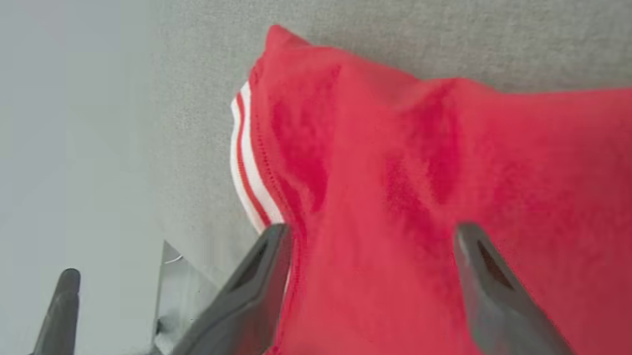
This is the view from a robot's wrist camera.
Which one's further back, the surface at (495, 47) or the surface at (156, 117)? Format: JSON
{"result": "surface at (156, 117)"}
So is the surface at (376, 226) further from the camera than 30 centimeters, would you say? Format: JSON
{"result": false}
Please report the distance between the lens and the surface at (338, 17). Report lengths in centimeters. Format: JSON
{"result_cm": 19.6}
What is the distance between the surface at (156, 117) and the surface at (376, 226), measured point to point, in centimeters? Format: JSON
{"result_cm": 33.0}
